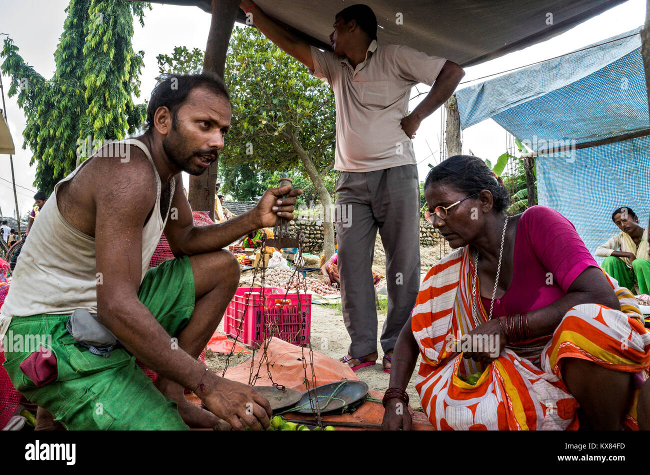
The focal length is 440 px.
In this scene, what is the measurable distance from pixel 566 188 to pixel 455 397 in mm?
6593

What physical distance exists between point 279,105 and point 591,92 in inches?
287

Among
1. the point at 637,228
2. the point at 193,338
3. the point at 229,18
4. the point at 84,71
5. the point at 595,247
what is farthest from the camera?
the point at 84,71

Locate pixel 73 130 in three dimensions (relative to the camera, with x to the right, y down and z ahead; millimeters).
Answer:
(-11897, -5045, 20938)

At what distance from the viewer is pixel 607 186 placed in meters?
6.83

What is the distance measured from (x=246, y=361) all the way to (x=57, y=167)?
2166cm

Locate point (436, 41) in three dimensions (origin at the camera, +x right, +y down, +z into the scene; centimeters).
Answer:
(104, -182, 412)

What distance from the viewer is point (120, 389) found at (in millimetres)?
1604

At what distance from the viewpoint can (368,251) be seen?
132 inches

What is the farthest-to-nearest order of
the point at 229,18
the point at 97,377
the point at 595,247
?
the point at 595,247 > the point at 229,18 > the point at 97,377

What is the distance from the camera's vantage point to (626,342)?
1.56 meters

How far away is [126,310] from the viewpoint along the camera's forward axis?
4.91ft

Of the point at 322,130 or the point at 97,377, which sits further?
the point at 322,130

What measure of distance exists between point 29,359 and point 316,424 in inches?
50.3

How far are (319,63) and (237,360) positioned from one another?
2619 mm

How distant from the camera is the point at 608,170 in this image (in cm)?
679

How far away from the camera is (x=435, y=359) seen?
208 cm

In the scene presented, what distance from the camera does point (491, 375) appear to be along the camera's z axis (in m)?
1.82

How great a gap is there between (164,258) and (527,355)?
2060 millimetres

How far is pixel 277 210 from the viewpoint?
199 cm

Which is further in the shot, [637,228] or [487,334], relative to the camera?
[637,228]

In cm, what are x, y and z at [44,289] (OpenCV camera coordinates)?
(-107, 20, 169)

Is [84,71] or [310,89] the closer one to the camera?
[310,89]
